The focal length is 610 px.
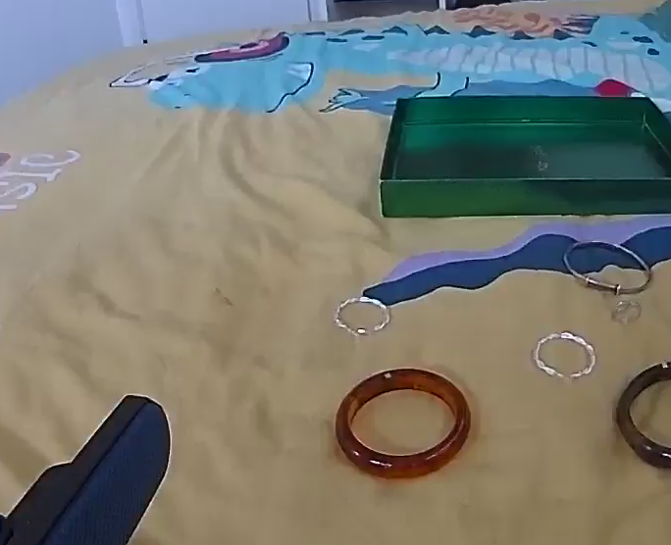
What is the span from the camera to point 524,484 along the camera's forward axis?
28.6 cm

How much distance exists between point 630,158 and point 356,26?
0.84m

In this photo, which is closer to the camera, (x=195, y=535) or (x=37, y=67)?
(x=195, y=535)

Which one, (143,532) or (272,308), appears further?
(272,308)

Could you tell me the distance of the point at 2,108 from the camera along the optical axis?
106.9 centimetres

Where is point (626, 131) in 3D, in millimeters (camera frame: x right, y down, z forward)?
(331, -160, 621)

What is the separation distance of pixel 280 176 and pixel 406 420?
336 millimetres

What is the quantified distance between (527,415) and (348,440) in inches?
3.99

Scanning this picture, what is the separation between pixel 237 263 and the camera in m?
0.49

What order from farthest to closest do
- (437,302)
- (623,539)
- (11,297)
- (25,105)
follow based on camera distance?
(25,105) → (11,297) → (437,302) → (623,539)

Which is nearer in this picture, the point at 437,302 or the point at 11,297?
the point at 437,302

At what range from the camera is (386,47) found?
1.00 metres

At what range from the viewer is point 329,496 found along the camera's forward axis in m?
0.30

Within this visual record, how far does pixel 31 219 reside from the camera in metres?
0.60

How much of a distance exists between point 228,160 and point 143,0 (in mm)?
2302

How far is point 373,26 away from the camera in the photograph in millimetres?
1177

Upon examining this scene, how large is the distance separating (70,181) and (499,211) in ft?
1.63

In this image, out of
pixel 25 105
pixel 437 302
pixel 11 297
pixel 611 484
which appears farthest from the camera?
pixel 25 105

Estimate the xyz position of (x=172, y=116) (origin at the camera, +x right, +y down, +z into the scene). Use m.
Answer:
(-0.235, -0.215, 0.815)

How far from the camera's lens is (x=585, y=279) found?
1.348 feet

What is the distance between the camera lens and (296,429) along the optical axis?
1.124 ft

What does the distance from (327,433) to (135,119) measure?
2.162 ft

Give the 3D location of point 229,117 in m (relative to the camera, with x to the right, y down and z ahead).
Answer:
(-0.141, -0.197, 0.757)
